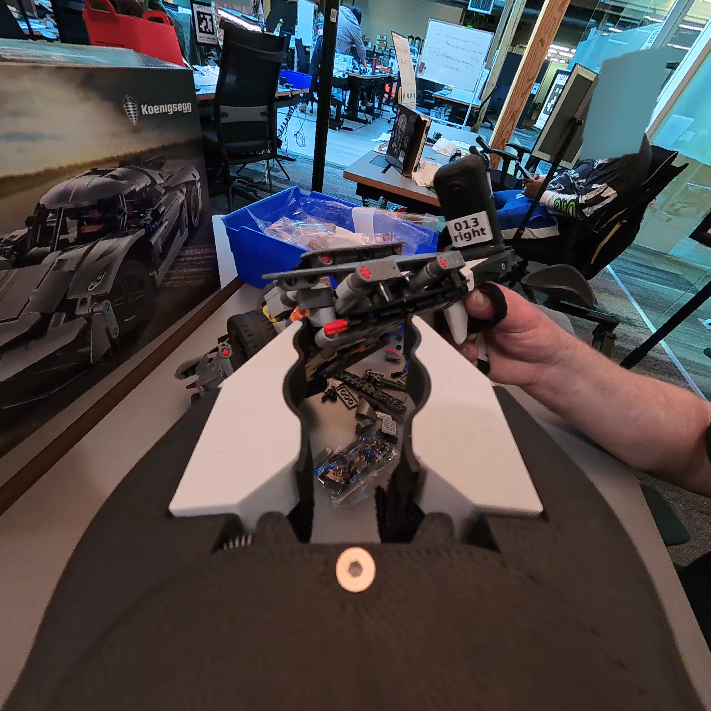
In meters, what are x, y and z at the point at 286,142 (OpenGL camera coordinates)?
(-0.833, 2.599, -3.774)

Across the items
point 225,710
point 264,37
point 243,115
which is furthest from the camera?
point 243,115

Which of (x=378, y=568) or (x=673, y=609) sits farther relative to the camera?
(x=673, y=609)

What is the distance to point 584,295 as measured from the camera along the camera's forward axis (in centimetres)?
53.3

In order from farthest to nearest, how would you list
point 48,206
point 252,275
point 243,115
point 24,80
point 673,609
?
point 243,115 > point 252,275 > point 673,609 > point 48,206 > point 24,80

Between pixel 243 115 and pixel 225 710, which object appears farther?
pixel 243 115

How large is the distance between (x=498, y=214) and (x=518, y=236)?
292 millimetres

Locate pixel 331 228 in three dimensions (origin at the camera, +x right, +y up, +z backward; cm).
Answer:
(-3.4, 17.8, -43.2)

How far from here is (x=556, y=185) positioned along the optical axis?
1733mm

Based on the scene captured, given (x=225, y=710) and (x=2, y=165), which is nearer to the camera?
(x=225, y=710)

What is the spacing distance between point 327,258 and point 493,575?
12.4cm

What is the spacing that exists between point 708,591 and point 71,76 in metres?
0.74

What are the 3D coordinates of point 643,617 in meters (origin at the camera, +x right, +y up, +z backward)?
(0.043, -0.039, -0.048)

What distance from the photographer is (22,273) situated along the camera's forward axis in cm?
24.0

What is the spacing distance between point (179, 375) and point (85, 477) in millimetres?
112

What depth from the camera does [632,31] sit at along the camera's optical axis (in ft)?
12.73

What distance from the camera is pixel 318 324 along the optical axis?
0.13 m

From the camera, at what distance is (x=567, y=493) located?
64 millimetres

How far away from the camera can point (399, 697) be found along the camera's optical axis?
0.04 meters

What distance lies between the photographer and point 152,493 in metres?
0.07

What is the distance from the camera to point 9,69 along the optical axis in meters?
0.20

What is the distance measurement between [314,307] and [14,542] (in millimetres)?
304

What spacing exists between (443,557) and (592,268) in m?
2.42
